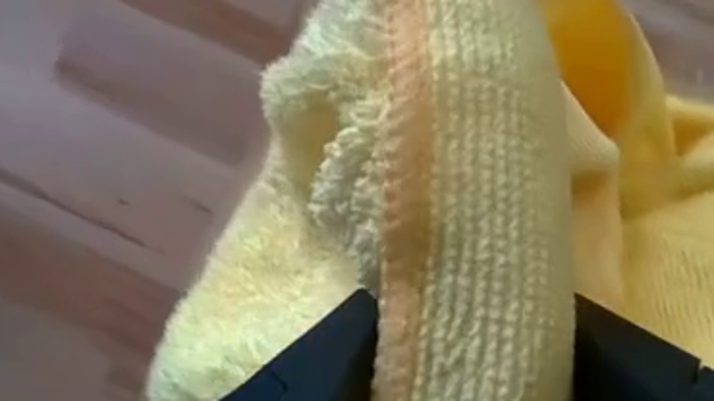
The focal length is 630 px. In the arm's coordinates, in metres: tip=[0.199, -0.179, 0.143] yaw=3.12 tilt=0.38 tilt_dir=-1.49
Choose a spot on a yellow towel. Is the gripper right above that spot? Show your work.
Yellow towel: at (458, 170)
Where the gripper would land: (472, 315)
Offset right in the picture ≈ -0.002 m
Offset up in the picture ≈ 0.023 m
Picture right, in the arm's axes = (cos(yaw), sin(yaw)) = (cos(3.12), sin(3.12)) = (-1.000, 0.022)
Picture up, in the arm's axes = (-sin(yaw), cos(yaw)) = (-0.022, -1.000)
Move = offset right × picture right + offset up × picture up = -0.002 × (-1.000, 0.022) + 0.023 × (-0.022, -1.000) = (0.001, -0.023) m
Goal = tip + move = (0.199, -0.179) + (0.001, -0.023) = (0.200, -0.202) m
Length of the move = √(0.001² + (-0.023)²) = 0.023 m
Lined up (within 0.02 m)? 0.023 ≥ 0.02, so no
